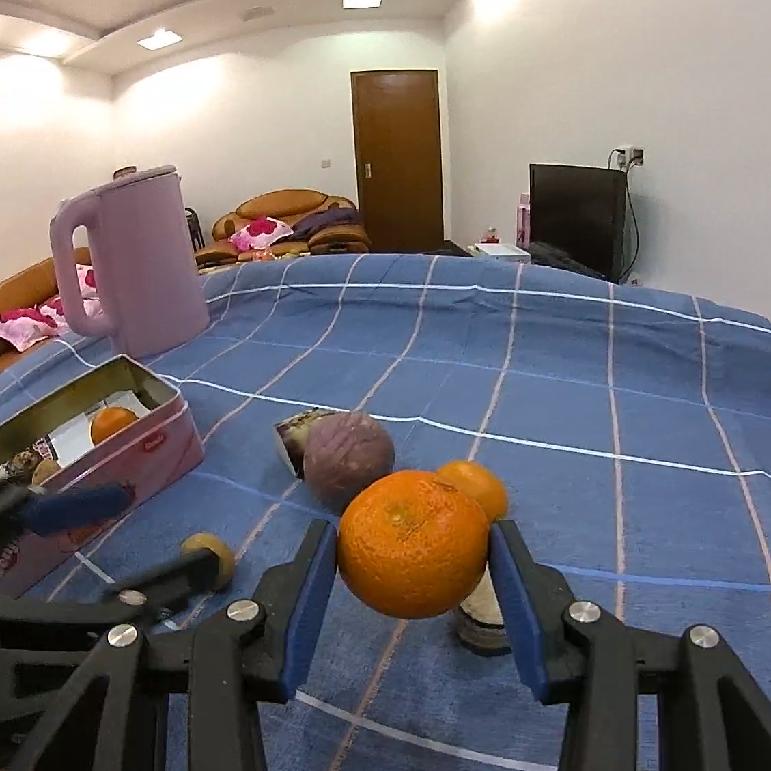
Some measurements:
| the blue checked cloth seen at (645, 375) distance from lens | 31.1 cm |
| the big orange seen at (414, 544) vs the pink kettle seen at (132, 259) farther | the pink kettle |
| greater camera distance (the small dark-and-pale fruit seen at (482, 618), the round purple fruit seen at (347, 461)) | the round purple fruit |
